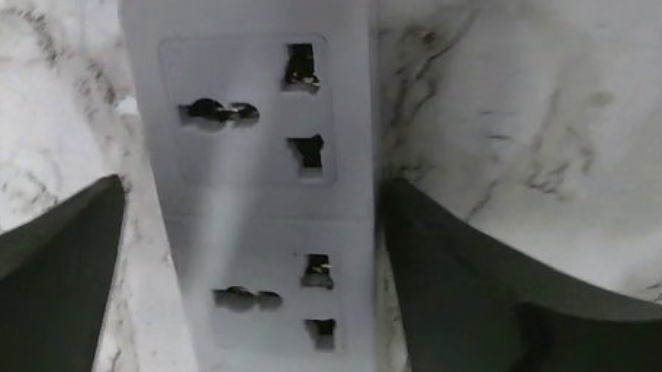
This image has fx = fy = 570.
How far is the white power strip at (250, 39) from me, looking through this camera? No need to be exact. 0.10 m.
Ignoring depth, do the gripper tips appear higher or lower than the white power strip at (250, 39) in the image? Lower.
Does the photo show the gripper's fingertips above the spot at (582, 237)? Yes.
